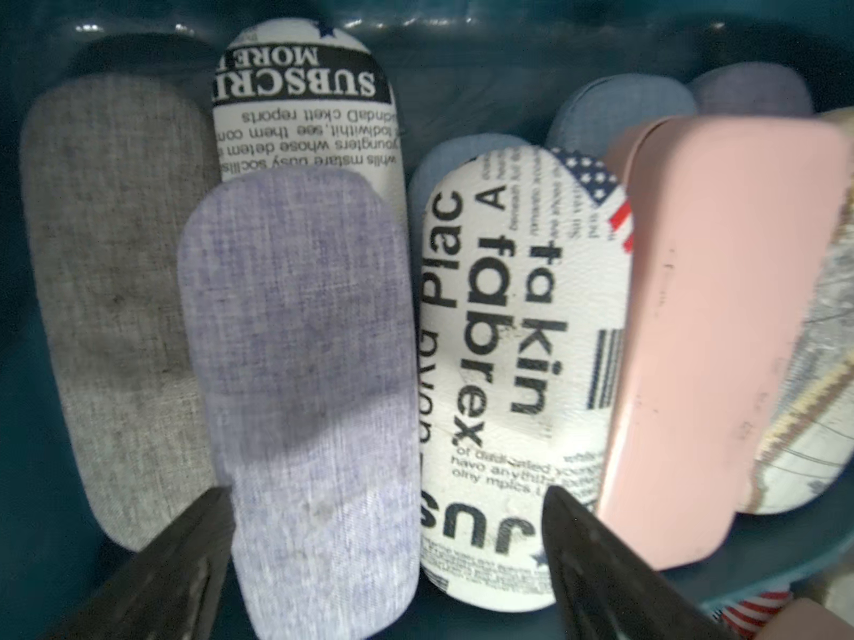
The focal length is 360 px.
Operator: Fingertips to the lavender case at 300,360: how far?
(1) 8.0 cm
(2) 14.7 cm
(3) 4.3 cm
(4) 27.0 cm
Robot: 3
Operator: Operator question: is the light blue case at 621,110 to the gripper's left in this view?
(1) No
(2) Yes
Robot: 1
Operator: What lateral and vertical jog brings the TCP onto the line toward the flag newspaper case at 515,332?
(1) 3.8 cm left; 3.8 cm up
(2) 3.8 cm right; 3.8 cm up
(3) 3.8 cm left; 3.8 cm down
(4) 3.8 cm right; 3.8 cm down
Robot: 2
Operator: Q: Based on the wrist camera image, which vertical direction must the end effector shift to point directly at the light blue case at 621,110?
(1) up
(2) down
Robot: 1
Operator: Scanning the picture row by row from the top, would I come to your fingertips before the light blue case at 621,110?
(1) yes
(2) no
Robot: 2
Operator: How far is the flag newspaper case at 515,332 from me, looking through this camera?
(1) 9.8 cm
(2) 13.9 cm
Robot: 1
